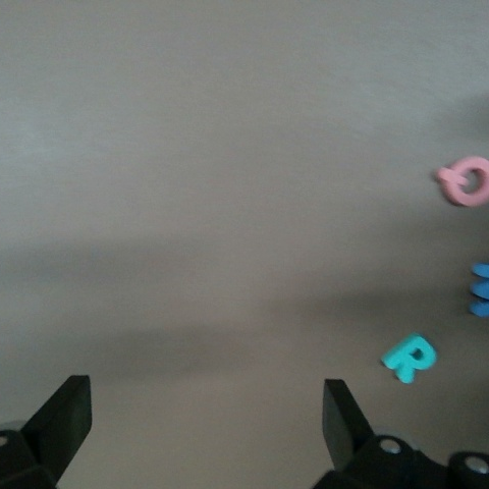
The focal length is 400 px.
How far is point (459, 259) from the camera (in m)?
0.28
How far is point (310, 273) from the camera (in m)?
0.29
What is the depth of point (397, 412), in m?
0.31
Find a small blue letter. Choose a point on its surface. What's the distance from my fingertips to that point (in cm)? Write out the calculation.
Where the fingertips would meet: pixel (207, 398), depth ≈ 16.4 cm
Small blue letter: pixel (414, 354), depth ≈ 29.8 cm
Forward = object depth − fingertip depth = 29.8 − 16.4 = 13.4 cm
Right of the fingertips ≈ 14.8 cm
Down from the fingertips ≈ 1.8 cm
Total distance = √(forward² + right² + down²) = √(13.4² + 14.8² + 1.8²) = 20.0 cm
